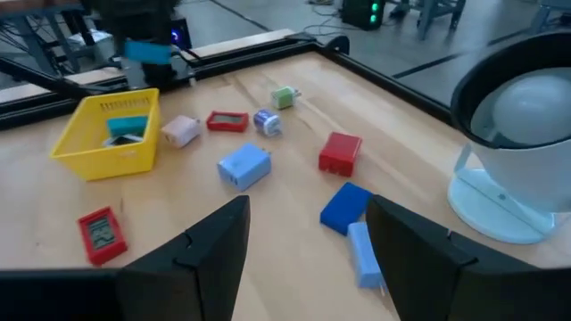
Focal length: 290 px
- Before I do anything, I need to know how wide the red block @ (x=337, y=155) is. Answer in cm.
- 4.4 cm
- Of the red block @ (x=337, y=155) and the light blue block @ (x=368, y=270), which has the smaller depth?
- the light blue block
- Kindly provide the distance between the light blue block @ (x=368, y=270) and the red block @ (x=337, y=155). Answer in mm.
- 157 mm
